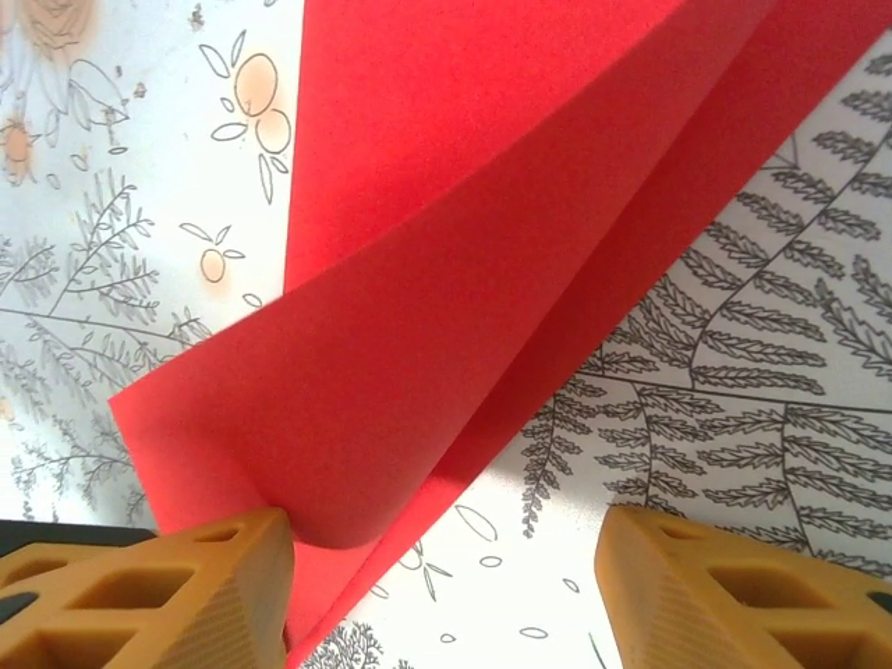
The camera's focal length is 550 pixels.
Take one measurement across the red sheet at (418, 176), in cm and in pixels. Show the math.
Actual span ≈ 7.0 cm
Opposite edges: (301, 70), (598, 340)
Span in pixels = √((598 - 301)² + (340 - 70)²) = 401 px
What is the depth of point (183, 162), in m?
0.13
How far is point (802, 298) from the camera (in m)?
0.07
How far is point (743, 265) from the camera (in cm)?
7.5
